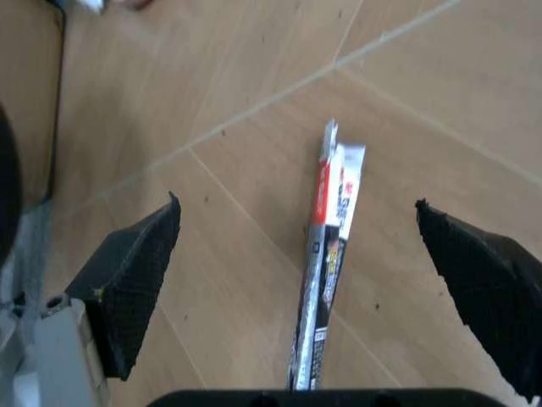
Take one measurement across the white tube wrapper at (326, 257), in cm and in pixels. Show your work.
Physical size ≈ 3.2 cm
Opposite edges: (306, 254), (343, 260)
Size in pixels = √((343 − 306)² + (260 − 254)²) = 37 px
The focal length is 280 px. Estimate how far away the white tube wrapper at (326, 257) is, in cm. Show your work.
Distance from the camera = focal length × physical size / size in pixels = 280 × 3.2 / 37 = 24.2 cm
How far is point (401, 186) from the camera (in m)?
0.224
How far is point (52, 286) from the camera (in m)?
0.507
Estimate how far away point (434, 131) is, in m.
0.216
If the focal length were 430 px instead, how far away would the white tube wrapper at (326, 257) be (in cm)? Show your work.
Distance from the camera = focal length × physical size / size in pixels = 430 × 3.2 / 37 = 37.2 cm
